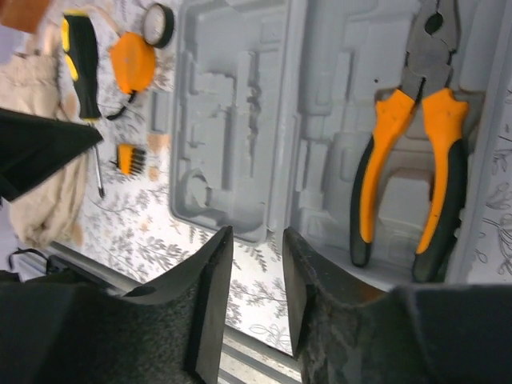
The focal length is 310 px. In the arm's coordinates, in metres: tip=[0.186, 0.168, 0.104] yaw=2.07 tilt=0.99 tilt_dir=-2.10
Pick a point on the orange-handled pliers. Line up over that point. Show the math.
Orange-handled pliers: at (433, 43)
Going straight down, the gripper lands at: (338, 214)
Offset right in the picture ≈ 0.059 m
Offset up in the picture ≈ 0.098 m
Picture right, in the arm's axes = (cos(yaw), sin(yaw)) = (cos(2.07), sin(2.07)) = (-0.479, 0.878)
Picture up, in the arm's axes = (-sin(yaw), cos(yaw)) = (-0.878, -0.479)
Move = offset right × picture right + offset up × picture up = 0.059 × (-0.479, 0.878) + 0.098 × (-0.878, -0.479) = (-0.114, 0.005) m
Target = tip + move = (0.186, 0.168) + (-0.114, 0.005) = (0.072, 0.173) m
Distance to move = √((-0.114)² + 0.005²) = 0.114 m
Already lined up (within 0.02 m)? 0.114 ≥ 0.02, so no
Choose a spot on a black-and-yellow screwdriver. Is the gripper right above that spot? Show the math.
Black-and-yellow screwdriver: at (78, 36)
Going straight down, the gripper lands at: (338, 214)
Offset right in the picture ≈ -0.167 m
Offset up in the picture ≈ 0.133 m
Picture right, in the arm's axes = (cos(yaw), sin(yaw)) = (cos(2.07), sin(2.07)) = (-0.479, 0.878)
Picture up, in the arm's axes = (-sin(yaw), cos(yaw)) = (-0.878, -0.479)
Move = offset right × picture right + offset up × picture up = -0.167 × (-0.479, 0.878) + 0.133 × (-0.878, -0.479) = (-0.037, -0.210) m
Target = tip + move = (0.186, 0.168) + (-0.037, -0.210) = (0.149, -0.042) m
Distance to move = √((-0.037)² + (-0.210)²) = 0.213 m
Lined up (within 0.02 m)? 0.213 ≥ 0.02, so no
